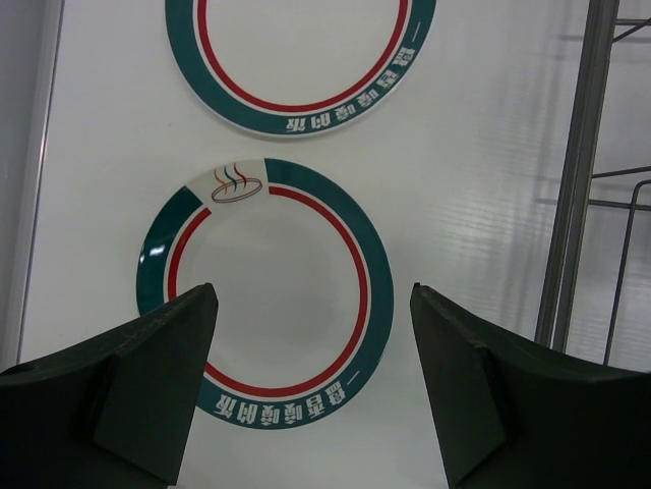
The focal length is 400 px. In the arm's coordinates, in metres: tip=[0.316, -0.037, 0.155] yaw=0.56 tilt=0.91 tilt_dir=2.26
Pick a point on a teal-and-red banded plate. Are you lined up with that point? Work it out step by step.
Teal-and-red banded plate: at (270, 317)
Spot straight below the gripper: (353, 274)
Gap right in the image: about -0.066 m
Gap up in the image: about -0.033 m
Image right, in the arm's axes = (cos(yaw), sin(yaw)) = (cos(0.56), sin(0.56)) = (0.847, 0.531)
Image up, in the arm's axes = (-sin(yaw), cos(yaw)) = (-0.531, 0.847)
Move = gap right * image right + gap up * image up = -0.066 * (0.847, 0.531) + (-0.033) * (-0.531, 0.847) = (-0.038, -0.063) m
New position = tip + move = (0.316, -0.037) + (-0.038, -0.063) = (0.278, -0.100) m
Distance to move = sqrt((-0.038)^2 + (-0.063)^2) = 0.074 m
Lined up (within 0.02 m)? 0.074 >= 0.02, so no
